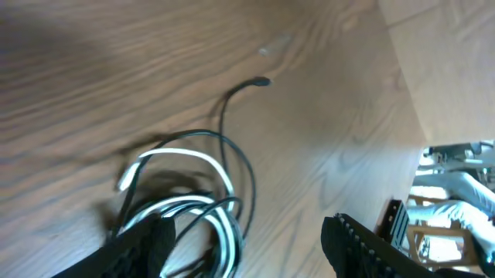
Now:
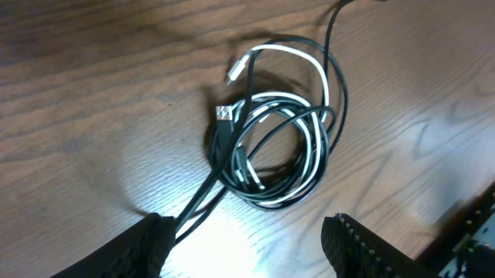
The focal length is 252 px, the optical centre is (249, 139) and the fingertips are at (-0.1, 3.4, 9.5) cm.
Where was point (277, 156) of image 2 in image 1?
[191, 252]
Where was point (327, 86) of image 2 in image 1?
[228, 177]
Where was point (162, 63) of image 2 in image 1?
[40, 192]
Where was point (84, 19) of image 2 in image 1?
out of view
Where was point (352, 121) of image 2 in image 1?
[262, 194]
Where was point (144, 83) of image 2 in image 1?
[14, 222]
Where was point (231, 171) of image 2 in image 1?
out of view
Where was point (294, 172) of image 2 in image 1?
[211, 266]
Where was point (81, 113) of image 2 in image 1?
out of view
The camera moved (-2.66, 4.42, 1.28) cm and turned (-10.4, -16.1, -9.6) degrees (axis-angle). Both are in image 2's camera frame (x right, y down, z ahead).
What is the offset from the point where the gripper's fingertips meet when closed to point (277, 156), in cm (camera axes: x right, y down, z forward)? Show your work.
Same point in image 1: (191, 252)
Lens distortion: small
With the camera's turn undone = (191, 252) rotated by (10.4, 16.1, 9.6) degrees = (251, 194)
Shift in y = 194 - 156 = 38 px
Pixels from centre = 194 - 139 = 55 px
Depth = (focal length · move down - pixels from centre · move ahead) / shift = (252 · 4.42 - 55 · 1.28) / 38 = (1113.84 - 70.4) / 38 = 1043.44 / 38 = 27.5 cm
Right of the camera = (x - centre x) · depth / focal length = (277 - 249) · 27.5 / 252 = 3.1 cm
Down from the camera = (y - centre y) · depth / focal length = (156 - 139) · 27.5 / 252 = 1.9 cm
Offset = (right, down, depth) - fingertips = (3.1, 1.9, 27.5) - (-0.1, 3.4, 9.5) = (3.2, -1.5, 18.0) cm
Would the fingertips close on that exact spot? no
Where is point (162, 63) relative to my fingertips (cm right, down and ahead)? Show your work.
Same point in image 1: (40, 192)
Lens distortion: small
With the camera's turn undone = (40, 192) rotated by (10.4, 16.1, 9.6) degrees = (139, 117)
Shift in y = 117 - 63 = 54 px
Pixels from centre = 117 - 139 = -22 px
Depth = (focal length · move down - pixels from centre · move ahead) / shift = (252 · 4.42 - (-22) · 1.28) / 54 = (1113.84 - (-28.16)) / 54 = 1142 / 54 = 21.1 cm
Right of the camera = (x - centre x) · depth / focal length = (162 - 249) · 21.1 / 252 = -7.3 cm
Down from the camera = (y - centre y) · depth / focal length = (63 - 139) · 21.1 / 252 = -6.4 cm
Offset = (right, down, depth) - fingertips = (-7.3, -6.4, 21.1) - (-0.1, 3.4, 9.5) = (-7.2, -9.8, 11.6) cm
Would the fingertips close on that exact spot? no
